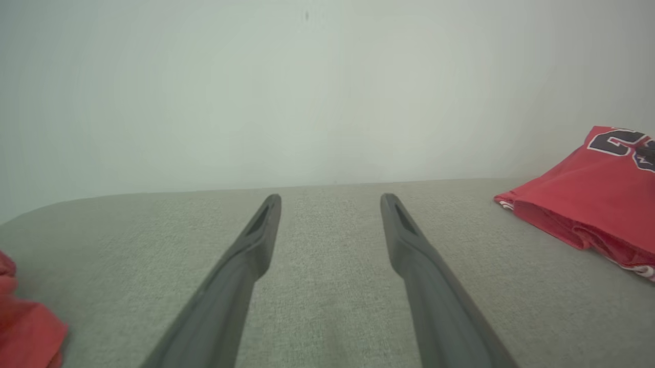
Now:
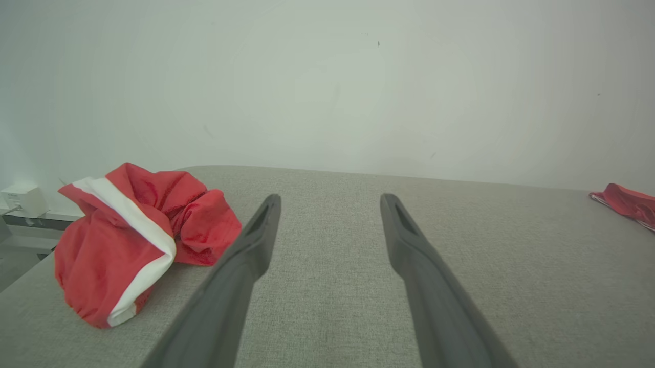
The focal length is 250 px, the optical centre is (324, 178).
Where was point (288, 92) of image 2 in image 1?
[192, 84]
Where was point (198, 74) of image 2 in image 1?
[55, 67]
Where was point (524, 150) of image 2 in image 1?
[481, 136]
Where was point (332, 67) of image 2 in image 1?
[248, 47]
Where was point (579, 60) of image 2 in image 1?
[531, 32]
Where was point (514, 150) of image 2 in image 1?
[471, 137]
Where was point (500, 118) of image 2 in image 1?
[455, 102]
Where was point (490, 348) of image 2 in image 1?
on the gripper
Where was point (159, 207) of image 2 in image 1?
out of view
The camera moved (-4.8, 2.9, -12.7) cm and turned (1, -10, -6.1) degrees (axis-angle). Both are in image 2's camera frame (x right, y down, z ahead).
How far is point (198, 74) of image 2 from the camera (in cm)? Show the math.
In image 1: (55, 67)
Lens distortion: too large to triangulate
Estimated depth ≈ 57.9 cm
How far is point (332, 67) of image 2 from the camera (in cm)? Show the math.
In image 1: (248, 47)
Lens distortion: small
Without the rotation = (248, 47) rotated by (-1, 10, 6.1) degrees = (307, 52)
Parallax in x = 307 - 332 = -25 px
Pixels from centre = 307 - 324 = -17 px
Depth = (focal length · move right - pixels from centre · move ahead) / parallax = (250 · (-4.8) - (-17) · (-12.7)) / (-25) = (-1200 - 215.9) / (-25) = -1415.9 / (-25) = 56.6 cm
